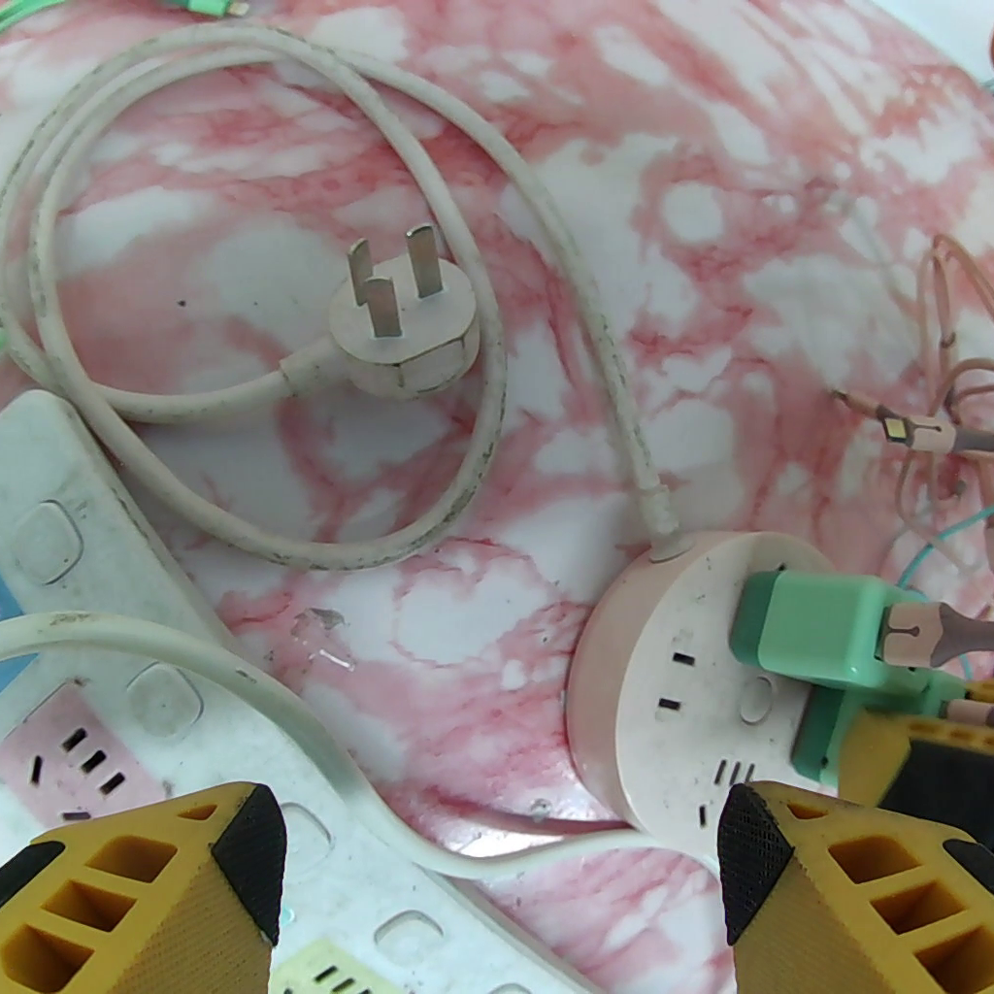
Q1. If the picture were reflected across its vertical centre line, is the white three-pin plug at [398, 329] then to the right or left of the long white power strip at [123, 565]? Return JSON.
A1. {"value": "left"}

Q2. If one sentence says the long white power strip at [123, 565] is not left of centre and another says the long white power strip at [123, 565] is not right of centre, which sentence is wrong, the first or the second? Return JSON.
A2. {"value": "the first"}

